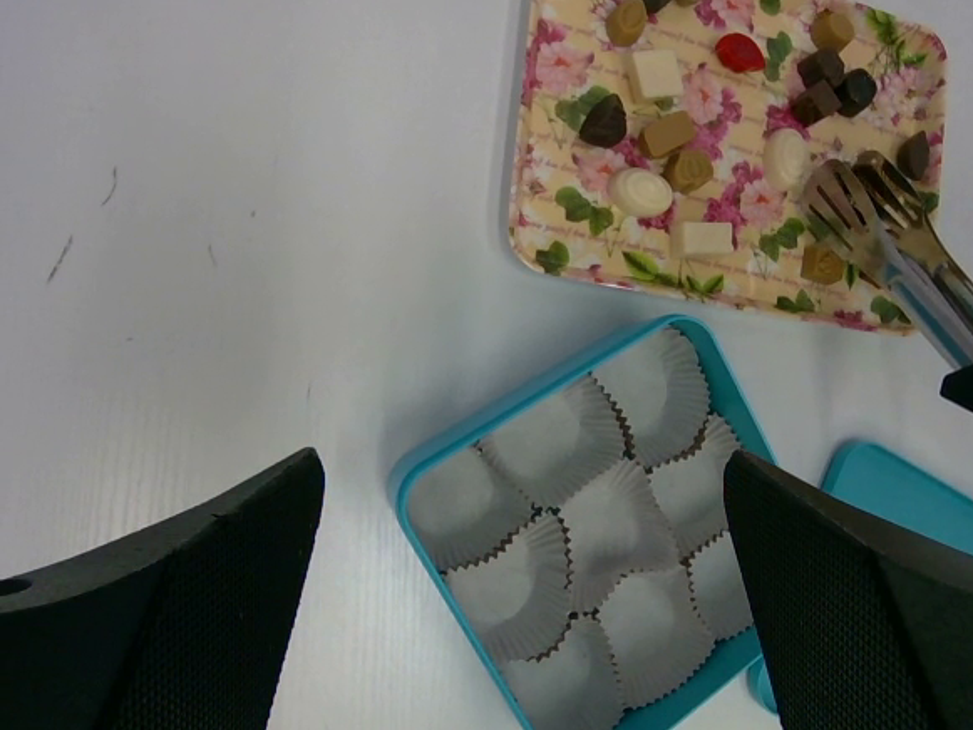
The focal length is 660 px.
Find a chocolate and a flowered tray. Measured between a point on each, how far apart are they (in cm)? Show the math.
Chocolate: at (670, 134), depth ≈ 37.3 cm
Flowered tray: at (553, 84), depth ≈ 37.2 cm
Offset across the image ≈ 7.3 cm
Depth offset = 37.3 − 37.2 = 0.1 cm
Total distance = √(offset across the image² + depth offset²) = √(7.3² + 0.1²) = 7.3 cm
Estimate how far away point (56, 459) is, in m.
0.300
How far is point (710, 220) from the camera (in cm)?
40.0
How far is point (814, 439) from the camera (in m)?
0.425
